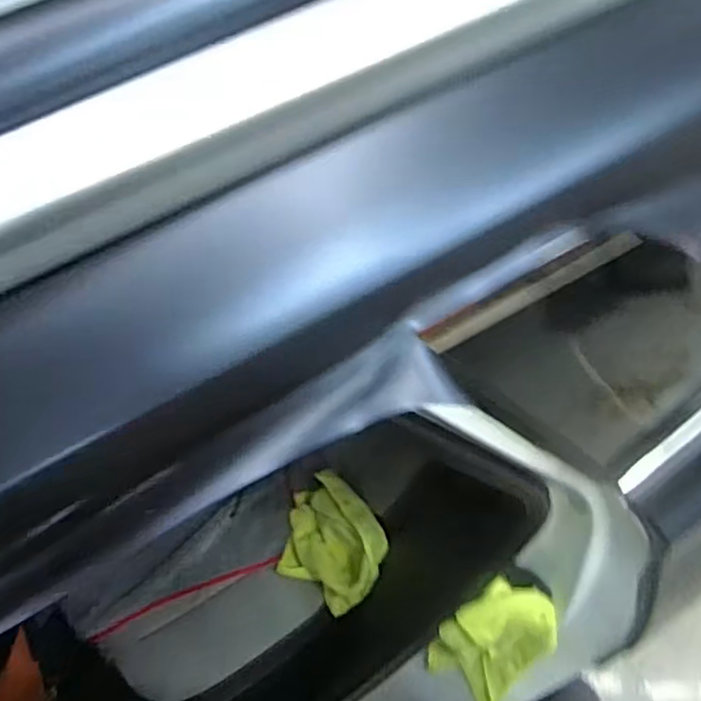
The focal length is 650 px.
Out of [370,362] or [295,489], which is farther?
[295,489]

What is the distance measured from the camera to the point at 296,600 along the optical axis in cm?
113.8

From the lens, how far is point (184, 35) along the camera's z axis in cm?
34.0

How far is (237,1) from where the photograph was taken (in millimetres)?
345

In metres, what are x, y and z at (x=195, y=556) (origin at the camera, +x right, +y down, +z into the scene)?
(-0.265, 0.358, 1.170)

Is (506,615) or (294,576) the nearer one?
(506,615)

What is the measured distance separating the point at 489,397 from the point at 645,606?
355mm

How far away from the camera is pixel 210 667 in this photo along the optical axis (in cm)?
112.2

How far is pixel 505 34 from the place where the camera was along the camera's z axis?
1.246 feet

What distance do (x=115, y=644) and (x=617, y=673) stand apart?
128.2cm

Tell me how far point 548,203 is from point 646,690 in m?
1.768

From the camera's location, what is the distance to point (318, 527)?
1.145 m

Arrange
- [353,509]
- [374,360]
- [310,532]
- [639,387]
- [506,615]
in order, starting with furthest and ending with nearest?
[310,532]
[353,509]
[506,615]
[639,387]
[374,360]

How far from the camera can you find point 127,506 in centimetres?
33.7

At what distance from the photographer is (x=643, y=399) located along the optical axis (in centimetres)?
63.1

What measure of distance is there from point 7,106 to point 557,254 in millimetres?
291

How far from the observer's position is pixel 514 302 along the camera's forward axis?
1.267 feet

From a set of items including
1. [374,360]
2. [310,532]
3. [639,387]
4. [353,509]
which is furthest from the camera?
[310,532]

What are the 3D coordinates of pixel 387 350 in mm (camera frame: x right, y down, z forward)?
(21, 0, 344)

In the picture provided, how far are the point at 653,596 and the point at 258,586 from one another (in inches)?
26.27

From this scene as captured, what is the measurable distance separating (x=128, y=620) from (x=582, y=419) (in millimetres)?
864

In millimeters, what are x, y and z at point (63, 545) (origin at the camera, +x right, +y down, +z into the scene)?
(-139, 95, 334)
